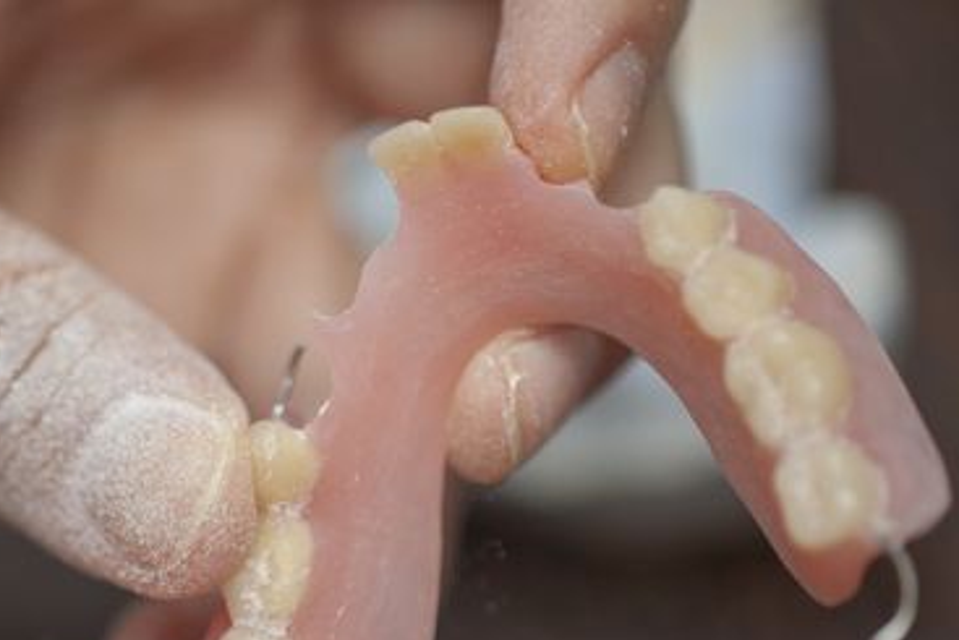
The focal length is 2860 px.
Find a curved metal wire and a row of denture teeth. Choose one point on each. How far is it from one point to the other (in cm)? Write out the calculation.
Curved metal wire: at (902, 604), depth ≈ 24.9 cm
Row of denture teeth: at (772, 367), depth ≈ 22.7 cm
Gap in the image plane ≈ 2.5 cm
Depth gap = 24.9 - 22.7 = 2.2 cm
Straight-line distance = √(gap in the image plane² + depth gap²) = √(2.5² + 2.2²) = 3.3 cm
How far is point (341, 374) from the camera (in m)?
0.24
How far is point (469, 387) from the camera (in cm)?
25.2
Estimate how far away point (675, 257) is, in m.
0.23
